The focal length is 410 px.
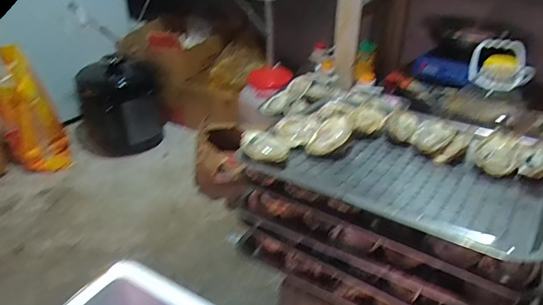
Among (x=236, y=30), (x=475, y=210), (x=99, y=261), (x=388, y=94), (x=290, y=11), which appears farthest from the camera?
(x=236, y=30)

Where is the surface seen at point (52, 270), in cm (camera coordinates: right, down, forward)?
(-53.1, 28.7, 102.1)

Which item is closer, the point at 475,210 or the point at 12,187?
the point at 475,210

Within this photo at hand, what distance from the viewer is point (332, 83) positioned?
1294mm

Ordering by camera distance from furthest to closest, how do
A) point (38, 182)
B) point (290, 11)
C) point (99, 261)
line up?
point (290, 11) → point (38, 182) → point (99, 261)

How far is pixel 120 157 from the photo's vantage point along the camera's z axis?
152.4cm

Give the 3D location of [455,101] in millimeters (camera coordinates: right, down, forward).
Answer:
(559, -155, 1235)

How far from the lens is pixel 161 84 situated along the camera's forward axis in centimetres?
158.3

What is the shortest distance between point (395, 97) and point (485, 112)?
0.29m

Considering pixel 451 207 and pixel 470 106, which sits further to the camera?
pixel 470 106

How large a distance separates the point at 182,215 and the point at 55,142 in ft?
1.77

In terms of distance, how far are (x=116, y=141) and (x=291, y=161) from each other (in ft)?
3.57

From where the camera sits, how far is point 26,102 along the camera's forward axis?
4.205 feet

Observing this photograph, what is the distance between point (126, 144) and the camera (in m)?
1.52

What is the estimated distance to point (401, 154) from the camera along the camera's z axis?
598 millimetres

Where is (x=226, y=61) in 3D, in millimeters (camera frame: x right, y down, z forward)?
(-181, -368, 1664)

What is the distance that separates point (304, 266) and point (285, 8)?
131.6cm

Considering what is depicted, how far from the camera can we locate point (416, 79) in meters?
1.42

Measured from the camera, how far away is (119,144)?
1.51 m

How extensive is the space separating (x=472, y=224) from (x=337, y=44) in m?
1.11

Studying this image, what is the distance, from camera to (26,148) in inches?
55.23

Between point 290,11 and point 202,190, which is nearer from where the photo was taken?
point 202,190

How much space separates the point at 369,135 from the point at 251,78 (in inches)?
31.19
